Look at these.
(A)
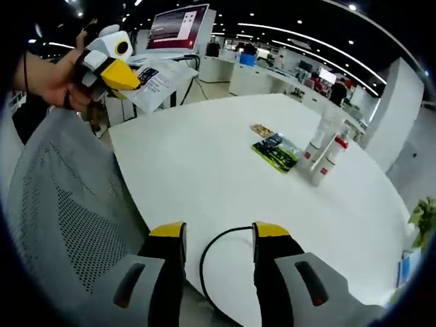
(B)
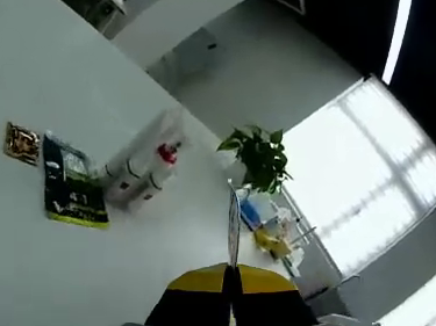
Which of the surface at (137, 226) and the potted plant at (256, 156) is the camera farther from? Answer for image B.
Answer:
potted plant at (256, 156)
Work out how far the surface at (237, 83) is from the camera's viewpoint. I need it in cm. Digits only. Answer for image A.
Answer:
276.4
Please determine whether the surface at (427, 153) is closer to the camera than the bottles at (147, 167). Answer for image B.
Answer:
No.
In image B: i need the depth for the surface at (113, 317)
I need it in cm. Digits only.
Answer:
24.4
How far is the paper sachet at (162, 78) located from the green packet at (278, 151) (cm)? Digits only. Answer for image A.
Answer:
35.4
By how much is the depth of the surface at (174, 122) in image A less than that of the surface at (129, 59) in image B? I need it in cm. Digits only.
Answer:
60.7
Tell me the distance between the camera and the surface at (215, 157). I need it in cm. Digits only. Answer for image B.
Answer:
136.9
